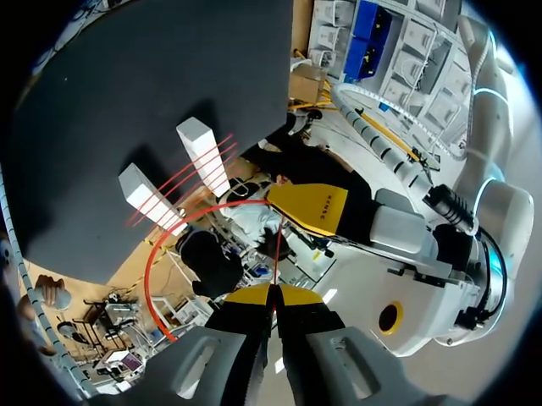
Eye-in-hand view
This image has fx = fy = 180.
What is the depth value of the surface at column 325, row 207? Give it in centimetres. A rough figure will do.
10 centimetres
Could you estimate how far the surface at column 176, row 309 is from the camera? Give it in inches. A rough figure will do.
139 inches
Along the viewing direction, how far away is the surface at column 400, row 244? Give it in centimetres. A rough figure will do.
8 centimetres
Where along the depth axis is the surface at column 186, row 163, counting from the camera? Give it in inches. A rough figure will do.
21 inches
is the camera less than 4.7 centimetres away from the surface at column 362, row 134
no
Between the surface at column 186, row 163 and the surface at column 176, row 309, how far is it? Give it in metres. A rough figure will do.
4.66 metres
